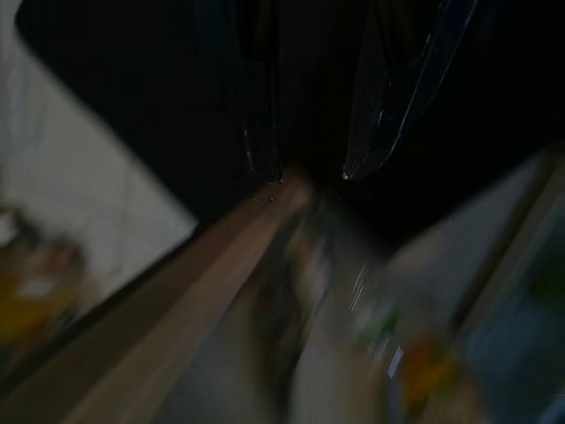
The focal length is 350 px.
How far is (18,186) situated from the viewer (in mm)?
859

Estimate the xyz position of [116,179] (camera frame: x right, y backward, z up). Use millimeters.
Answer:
(-383, -792, 87)

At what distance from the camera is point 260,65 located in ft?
0.216

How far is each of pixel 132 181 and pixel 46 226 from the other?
0.299 m

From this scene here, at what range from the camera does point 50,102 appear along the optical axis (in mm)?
774

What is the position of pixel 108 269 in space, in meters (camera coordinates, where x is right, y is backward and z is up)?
(-0.443, -0.872, -0.131)

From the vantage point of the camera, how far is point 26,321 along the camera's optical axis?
84.4 cm

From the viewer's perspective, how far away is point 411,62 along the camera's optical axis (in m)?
0.064

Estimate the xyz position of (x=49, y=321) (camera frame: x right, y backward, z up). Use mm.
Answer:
(-594, -874, -261)

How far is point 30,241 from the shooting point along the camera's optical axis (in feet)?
2.921

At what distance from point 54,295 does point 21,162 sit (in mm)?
341

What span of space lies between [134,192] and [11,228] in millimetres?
399

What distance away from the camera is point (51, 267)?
88.1 centimetres

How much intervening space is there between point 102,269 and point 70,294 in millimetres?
129

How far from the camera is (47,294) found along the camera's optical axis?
875 millimetres

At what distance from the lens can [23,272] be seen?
0.865 m

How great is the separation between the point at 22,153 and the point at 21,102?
11.8 cm

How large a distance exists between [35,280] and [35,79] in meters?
0.479
